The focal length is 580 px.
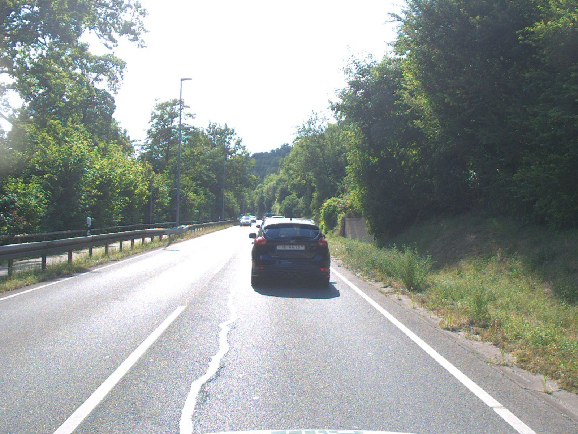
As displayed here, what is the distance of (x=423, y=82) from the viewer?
665 inches

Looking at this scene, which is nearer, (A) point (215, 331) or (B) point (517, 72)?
(A) point (215, 331)

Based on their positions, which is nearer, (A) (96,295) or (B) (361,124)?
(A) (96,295)

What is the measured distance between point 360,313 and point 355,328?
1.28 m

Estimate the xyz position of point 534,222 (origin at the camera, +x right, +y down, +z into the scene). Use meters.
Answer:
(6.32, 0.15, 15.04)

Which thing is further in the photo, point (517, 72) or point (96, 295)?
point (517, 72)

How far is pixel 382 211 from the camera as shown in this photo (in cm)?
2479

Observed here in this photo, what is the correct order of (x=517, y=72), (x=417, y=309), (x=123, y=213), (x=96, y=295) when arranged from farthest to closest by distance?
1. (x=123, y=213)
2. (x=517, y=72)
3. (x=96, y=295)
4. (x=417, y=309)

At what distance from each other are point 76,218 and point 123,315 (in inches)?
768

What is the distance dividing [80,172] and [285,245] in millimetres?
17040

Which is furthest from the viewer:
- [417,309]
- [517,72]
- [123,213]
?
[123,213]

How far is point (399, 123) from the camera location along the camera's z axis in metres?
23.0

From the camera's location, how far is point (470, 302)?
872 centimetres

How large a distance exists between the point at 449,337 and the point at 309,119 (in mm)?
58057

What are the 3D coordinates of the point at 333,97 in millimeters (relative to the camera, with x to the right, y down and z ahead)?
(1945, -5009, 25700)

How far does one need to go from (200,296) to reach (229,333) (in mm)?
3733

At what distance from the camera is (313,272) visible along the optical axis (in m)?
12.4

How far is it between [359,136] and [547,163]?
38.5 ft

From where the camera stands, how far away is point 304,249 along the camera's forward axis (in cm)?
1249

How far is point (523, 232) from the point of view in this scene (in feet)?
46.3

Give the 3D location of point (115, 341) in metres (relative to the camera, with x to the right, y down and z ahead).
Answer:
(-2.09, 1.43, 7.02)

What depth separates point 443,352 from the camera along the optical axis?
6.75 metres

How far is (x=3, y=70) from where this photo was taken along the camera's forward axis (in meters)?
15.8
